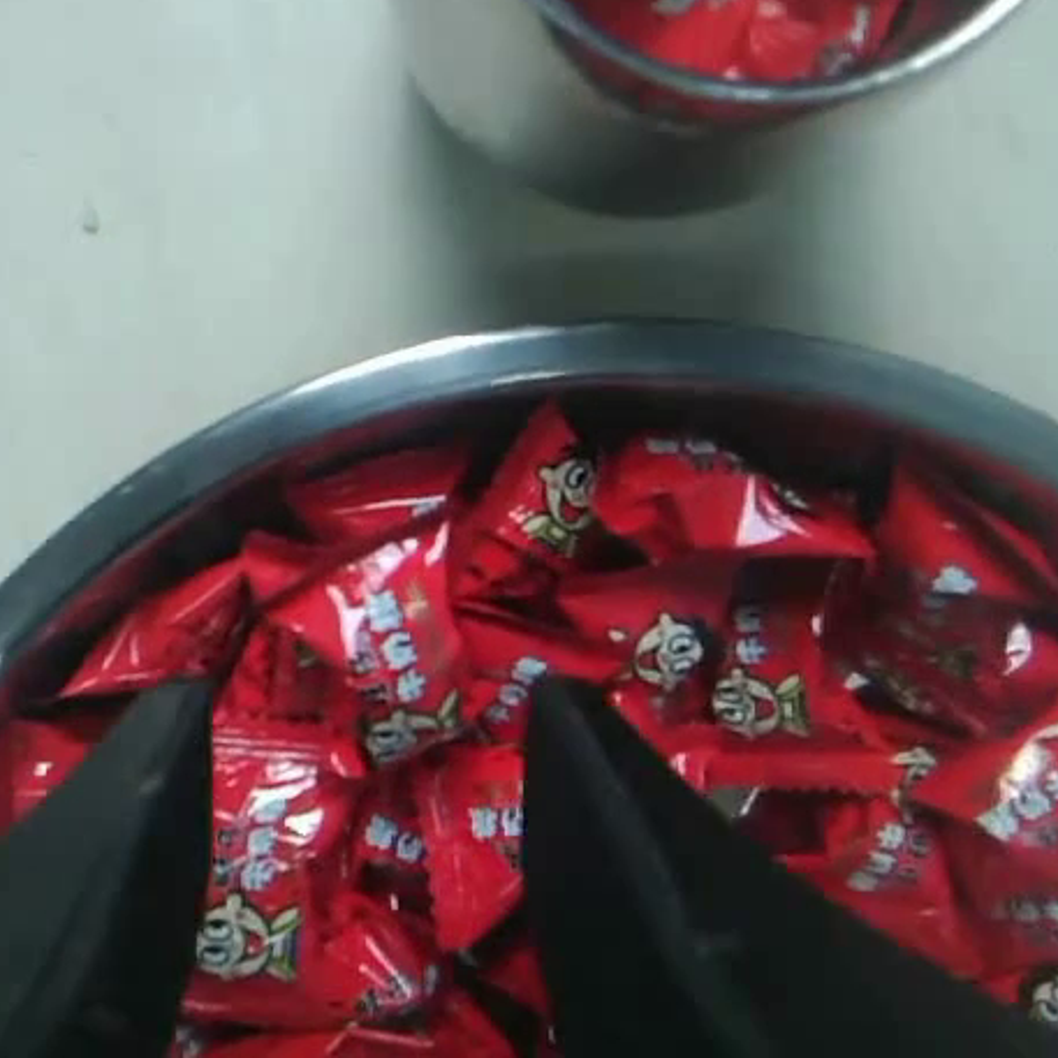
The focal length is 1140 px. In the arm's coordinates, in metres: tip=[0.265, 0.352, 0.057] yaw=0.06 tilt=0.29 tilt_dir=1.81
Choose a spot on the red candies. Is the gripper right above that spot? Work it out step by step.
Red candies: pixel (658, 644)
Spot straight below the gripper: (378, 686)
Error right in the picture: about 0.040 m
Error up in the picture: about 0.001 m
Picture right, in the arm's axes = (cos(yaw), sin(yaw)) = (cos(0.06), sin(0.06)) = (0.998, 0.060)
Picture up, in the arm's axes = (-sin(yaw), cos(yaw)) = (-0.060, 0.998)
Move = error right * picture right + error up * picture up = 0.040 * (0.998, 0.060) + 0.001 * (-0.060, 0.998) = (0.040, 0.003) m
Goal = tip + move = (0.265, 0.352) + (0.040, 0.003) = (0.305, 0.355) m
Distance to move = sqrt(0.040^2 + 0.003^2) = 0.040 m
Lined up (within 0.02 m)? 0.040 >= 0.02, so no
